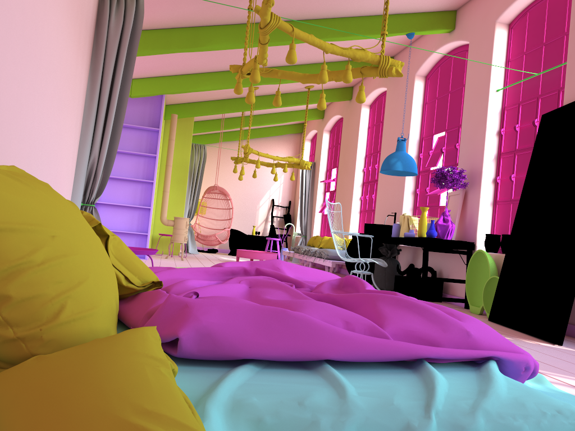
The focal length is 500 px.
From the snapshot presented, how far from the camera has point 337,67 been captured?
348 inches

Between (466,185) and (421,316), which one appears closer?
(421,316)

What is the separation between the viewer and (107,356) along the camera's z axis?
3.72ft

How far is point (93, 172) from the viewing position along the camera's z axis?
431 centimetres

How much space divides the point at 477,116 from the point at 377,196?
3.02 metres

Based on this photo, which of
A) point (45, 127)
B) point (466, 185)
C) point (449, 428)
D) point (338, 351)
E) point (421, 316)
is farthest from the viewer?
point (466, 185)

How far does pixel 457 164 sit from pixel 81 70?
5.11 metres

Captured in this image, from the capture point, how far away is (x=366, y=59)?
473cm

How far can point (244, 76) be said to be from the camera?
17.8ft

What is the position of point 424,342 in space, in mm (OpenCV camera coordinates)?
(514, 455, 1873)

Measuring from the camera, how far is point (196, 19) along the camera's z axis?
19.9 feet

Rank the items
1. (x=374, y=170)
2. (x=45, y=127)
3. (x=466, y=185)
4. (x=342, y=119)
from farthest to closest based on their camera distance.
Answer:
(x=342, y=119) → (x=374, y=170) → (x=466, y=185) → (x=45, y=127)

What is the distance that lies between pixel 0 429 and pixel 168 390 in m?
0.34

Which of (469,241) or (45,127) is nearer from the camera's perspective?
(45,127)

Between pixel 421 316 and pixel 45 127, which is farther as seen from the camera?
pixel 45 127

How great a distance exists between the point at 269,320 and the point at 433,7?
6535 mm

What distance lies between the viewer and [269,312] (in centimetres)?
163

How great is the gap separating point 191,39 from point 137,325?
17.1 ft

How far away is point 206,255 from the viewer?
12510 mm

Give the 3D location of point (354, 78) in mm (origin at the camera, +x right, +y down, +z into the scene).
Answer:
(675, -1452, 5053)

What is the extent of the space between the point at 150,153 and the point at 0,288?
26.7 ft

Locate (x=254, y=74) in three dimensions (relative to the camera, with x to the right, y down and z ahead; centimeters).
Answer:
(-29, -130, 442)

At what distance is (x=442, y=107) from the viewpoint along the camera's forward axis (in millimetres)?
7651
